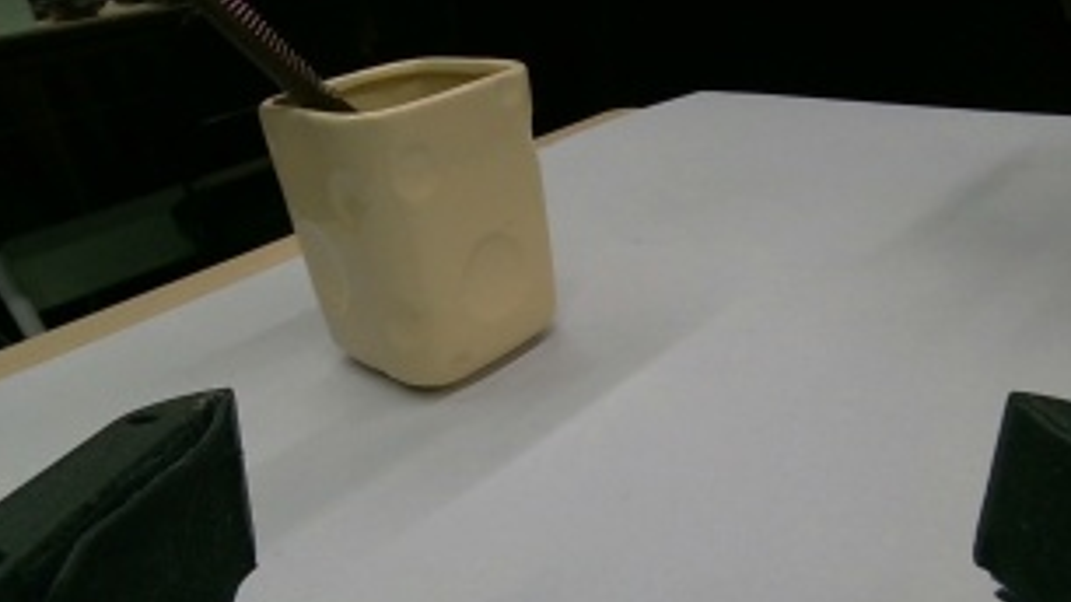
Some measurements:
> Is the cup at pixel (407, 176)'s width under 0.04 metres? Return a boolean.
False
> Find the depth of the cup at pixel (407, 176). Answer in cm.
Approximately 25.6 centimetres.
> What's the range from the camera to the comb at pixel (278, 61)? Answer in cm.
Approximately 25.3 centimetres.
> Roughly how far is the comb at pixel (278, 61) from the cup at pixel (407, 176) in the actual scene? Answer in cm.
Approximately 5.8 centimetres.
